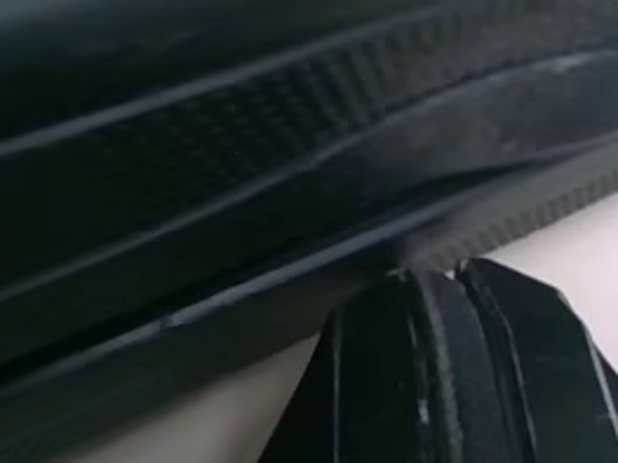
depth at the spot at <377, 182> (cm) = 7.5
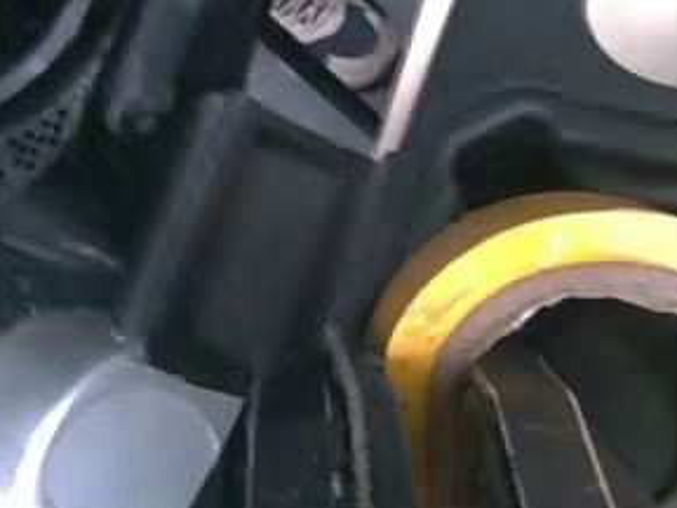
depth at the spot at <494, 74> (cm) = 11.5
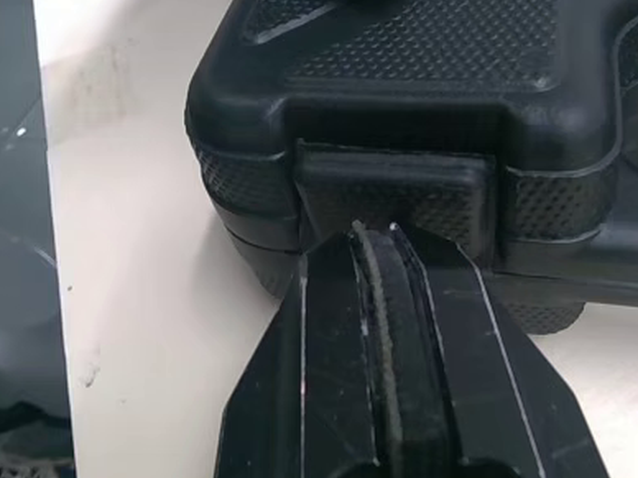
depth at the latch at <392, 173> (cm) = 9.4
